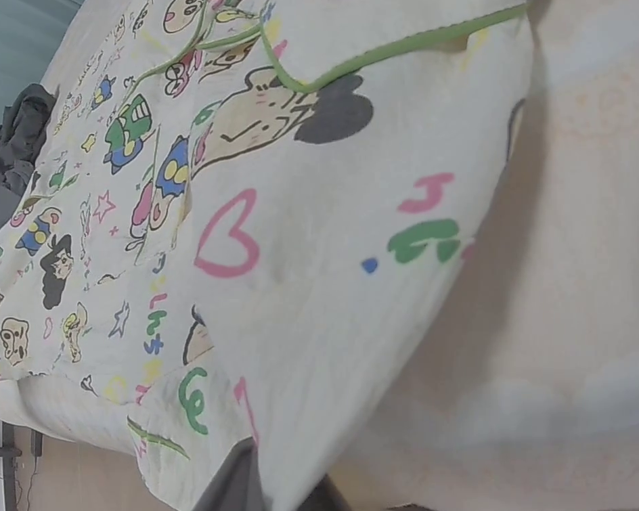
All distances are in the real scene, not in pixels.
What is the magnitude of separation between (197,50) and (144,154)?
2.91 inches

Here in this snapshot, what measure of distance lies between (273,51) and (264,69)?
1.2 centimetres

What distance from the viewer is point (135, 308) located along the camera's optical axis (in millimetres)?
152

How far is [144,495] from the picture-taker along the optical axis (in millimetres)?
805

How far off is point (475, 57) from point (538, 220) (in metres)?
0.04

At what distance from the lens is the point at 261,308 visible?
0.08 m

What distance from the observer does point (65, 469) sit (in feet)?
3.74

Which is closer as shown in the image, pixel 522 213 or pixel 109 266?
pixel 522 213

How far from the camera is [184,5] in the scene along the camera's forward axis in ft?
0.69

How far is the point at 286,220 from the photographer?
79 mm

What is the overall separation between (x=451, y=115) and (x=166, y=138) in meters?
0.17

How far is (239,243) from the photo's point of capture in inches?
3.20

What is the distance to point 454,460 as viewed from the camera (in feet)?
0.26

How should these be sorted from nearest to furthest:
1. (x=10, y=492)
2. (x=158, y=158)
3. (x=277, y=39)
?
(x=277, y=39) → (x=158, y=158) → (x=10, y=492)

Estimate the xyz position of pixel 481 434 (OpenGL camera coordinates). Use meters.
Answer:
(0.039, -0.041, -0.075)

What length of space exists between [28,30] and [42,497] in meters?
2.46

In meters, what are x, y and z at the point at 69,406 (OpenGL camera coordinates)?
(-0.188, -0.118, -0.214)

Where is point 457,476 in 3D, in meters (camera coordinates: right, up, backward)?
(0.038, -0.057, -0.082)

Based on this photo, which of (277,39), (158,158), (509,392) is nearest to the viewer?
(509,392)

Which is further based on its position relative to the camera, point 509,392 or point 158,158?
point 158,158

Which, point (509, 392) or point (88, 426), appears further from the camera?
point (88, 426)

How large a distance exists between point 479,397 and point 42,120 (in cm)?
89.6

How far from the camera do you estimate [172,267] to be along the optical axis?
141 mm
